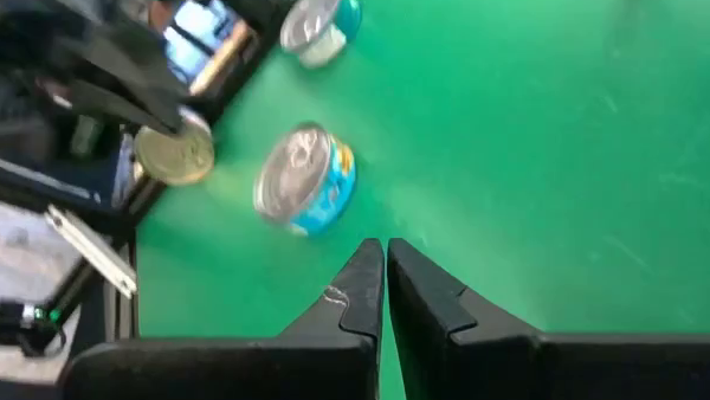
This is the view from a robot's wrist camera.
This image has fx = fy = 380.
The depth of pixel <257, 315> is 0.31 m.
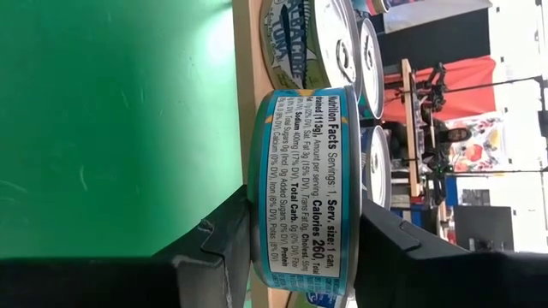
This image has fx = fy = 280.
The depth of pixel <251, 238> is 0.09 m.
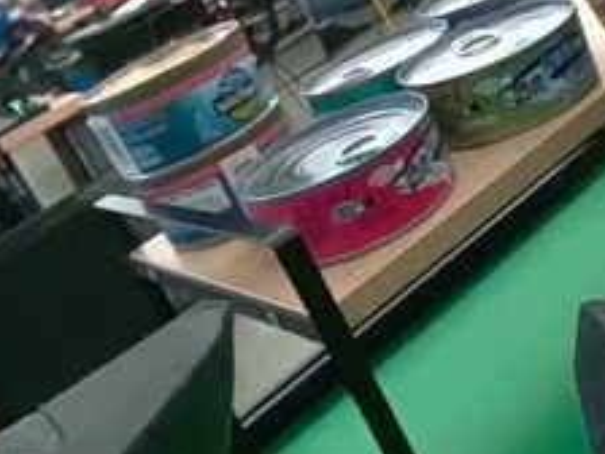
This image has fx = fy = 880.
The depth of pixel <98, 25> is 3.15 m.
